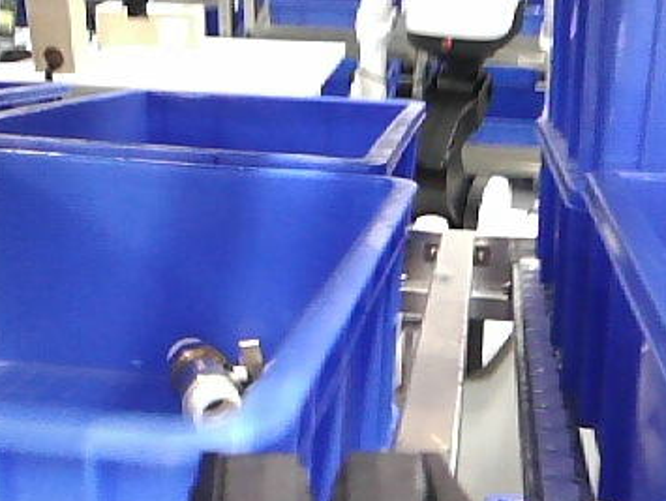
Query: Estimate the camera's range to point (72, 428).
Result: 22.0 cm.
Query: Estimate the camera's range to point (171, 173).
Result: 59.9 cm.
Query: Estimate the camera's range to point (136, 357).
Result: 69.9 cm.
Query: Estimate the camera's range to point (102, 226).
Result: 63.1 cm.
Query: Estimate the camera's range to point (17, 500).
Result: 22.6 cm.
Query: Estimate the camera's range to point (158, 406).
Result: 63.8 cm.
